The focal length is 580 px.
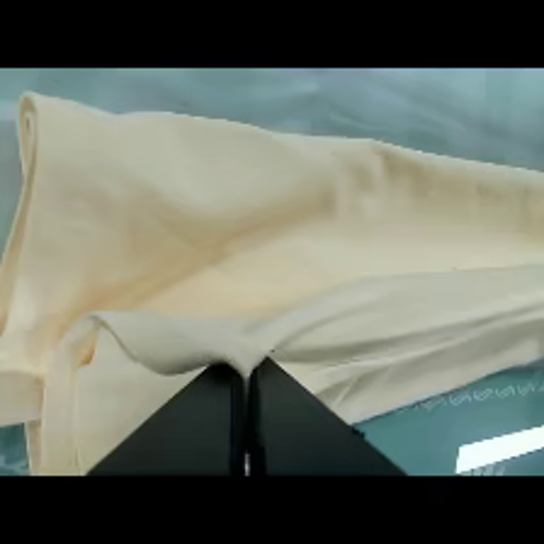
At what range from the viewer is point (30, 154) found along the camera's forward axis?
217 millimetres

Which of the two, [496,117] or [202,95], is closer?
[202,95]

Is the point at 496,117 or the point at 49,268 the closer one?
the point at 49,268

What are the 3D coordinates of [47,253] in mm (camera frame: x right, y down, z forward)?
(-80, -11, 226)

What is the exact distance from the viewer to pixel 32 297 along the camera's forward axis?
8.81 inches

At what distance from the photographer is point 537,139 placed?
443 mm

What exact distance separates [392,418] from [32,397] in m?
0.239

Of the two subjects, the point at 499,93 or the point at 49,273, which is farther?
the point at 499,93

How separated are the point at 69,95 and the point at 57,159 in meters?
0.025

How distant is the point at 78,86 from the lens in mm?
225

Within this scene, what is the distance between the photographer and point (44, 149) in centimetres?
22.0

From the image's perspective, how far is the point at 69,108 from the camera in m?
0.224

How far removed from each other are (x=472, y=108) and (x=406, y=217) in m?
0.093

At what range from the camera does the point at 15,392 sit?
22.1cm

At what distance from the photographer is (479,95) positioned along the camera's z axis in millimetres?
389

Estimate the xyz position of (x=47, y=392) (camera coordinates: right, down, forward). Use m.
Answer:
(-0.081, 0.044, 0.230)

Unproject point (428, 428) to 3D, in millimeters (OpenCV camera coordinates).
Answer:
(123, 103, 408)

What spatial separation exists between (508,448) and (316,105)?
1.125 ft

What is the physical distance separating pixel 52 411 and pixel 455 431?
309mm

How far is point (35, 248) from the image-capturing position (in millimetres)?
223

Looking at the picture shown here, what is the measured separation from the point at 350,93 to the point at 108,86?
0.459 feet
